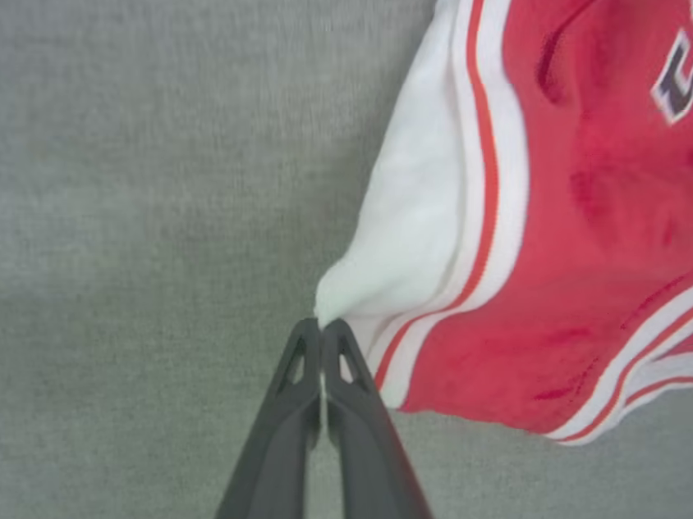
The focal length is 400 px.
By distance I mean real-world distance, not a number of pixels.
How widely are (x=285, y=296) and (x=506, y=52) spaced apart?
118mm

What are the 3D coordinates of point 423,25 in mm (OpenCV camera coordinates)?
(29, -90, 154)

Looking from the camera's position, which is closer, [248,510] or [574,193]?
[248,510]

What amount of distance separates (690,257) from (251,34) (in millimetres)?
187

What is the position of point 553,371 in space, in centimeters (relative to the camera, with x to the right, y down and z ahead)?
(7.9, 4.3, 15.5)

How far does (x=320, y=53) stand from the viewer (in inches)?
6.00

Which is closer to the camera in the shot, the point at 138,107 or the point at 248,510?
the point at 248,510

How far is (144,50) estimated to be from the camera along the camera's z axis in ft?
0.469

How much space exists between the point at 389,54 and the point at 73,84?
118 millimetres

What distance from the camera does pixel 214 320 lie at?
153 mm

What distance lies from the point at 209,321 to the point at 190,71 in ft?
0.310

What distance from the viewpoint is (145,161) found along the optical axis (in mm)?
146

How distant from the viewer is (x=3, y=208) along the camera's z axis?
5.51 inches

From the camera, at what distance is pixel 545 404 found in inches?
6.09

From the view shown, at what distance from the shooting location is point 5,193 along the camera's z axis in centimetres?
14.0

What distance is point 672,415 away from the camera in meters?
0.175

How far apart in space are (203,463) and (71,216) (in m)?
0.107

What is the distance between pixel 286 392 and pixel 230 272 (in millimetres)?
87

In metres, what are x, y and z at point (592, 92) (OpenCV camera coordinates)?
(0.090, -0.061, 0.148)

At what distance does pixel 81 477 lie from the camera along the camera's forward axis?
5.86 inches

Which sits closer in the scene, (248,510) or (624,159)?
(248,510)
